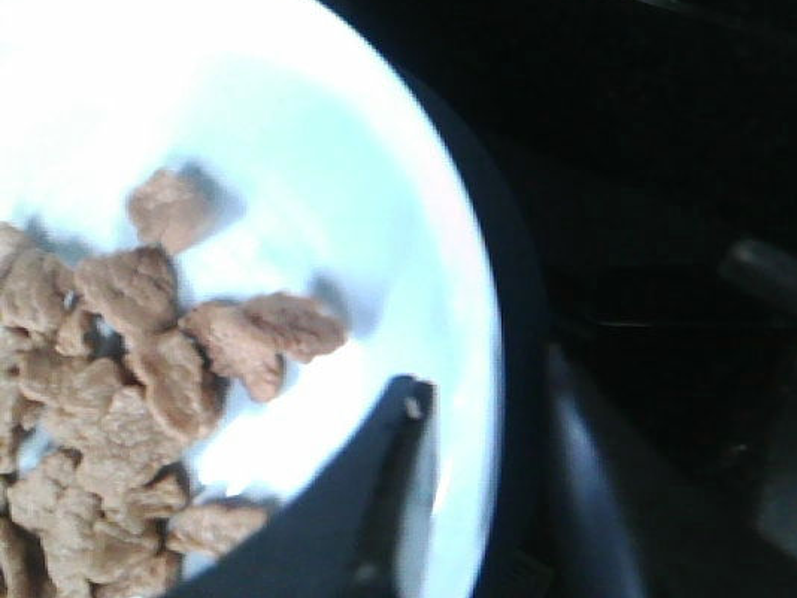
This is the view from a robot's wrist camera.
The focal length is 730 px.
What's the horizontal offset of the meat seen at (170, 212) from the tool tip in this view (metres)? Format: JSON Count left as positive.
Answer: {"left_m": 0.072}
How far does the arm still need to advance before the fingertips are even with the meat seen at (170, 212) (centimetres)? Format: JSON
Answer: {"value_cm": 5.9}
